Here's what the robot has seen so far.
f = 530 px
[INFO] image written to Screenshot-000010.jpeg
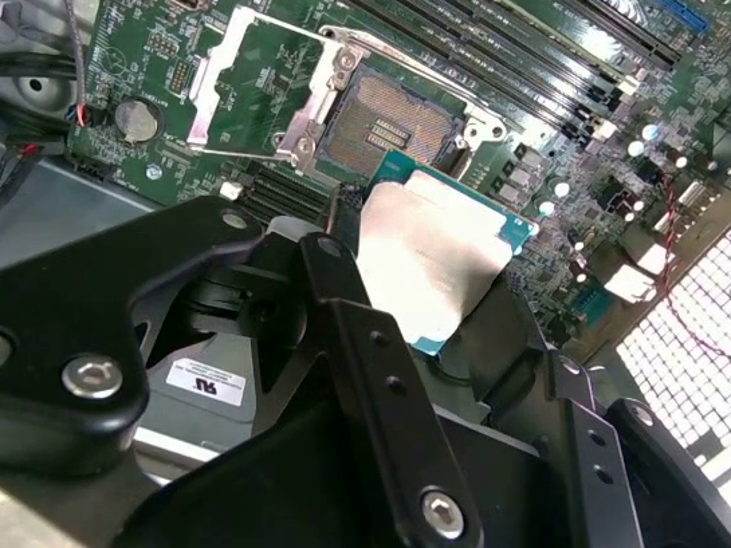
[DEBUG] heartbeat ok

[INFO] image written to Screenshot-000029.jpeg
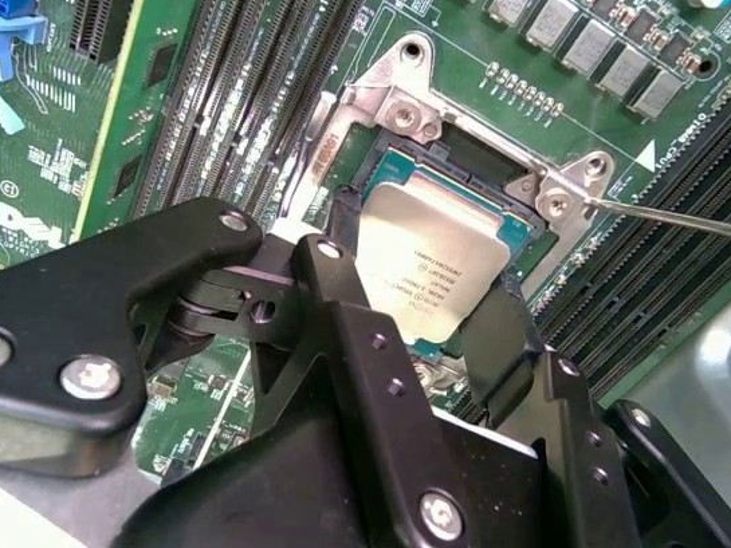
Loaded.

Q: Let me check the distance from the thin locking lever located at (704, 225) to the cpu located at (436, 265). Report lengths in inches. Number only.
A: 2.6
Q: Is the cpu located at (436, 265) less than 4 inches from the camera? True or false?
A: false
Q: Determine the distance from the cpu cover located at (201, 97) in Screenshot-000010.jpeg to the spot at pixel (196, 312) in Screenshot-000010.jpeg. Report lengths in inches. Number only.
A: 5.3
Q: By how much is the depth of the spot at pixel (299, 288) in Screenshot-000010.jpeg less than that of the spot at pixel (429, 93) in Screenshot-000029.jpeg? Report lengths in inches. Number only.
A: 0.9
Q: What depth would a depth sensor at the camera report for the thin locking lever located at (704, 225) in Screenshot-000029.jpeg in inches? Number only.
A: 4.0
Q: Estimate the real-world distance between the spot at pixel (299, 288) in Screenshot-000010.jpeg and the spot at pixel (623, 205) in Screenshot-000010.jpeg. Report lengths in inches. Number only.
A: 9.2
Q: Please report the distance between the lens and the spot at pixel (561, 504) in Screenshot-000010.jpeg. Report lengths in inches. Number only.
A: 3.1
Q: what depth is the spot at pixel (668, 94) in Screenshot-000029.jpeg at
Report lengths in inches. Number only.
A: 4.8
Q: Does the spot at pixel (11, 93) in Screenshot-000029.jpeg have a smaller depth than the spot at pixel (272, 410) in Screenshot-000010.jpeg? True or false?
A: false
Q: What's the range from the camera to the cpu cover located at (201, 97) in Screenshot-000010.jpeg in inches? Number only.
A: 8.2
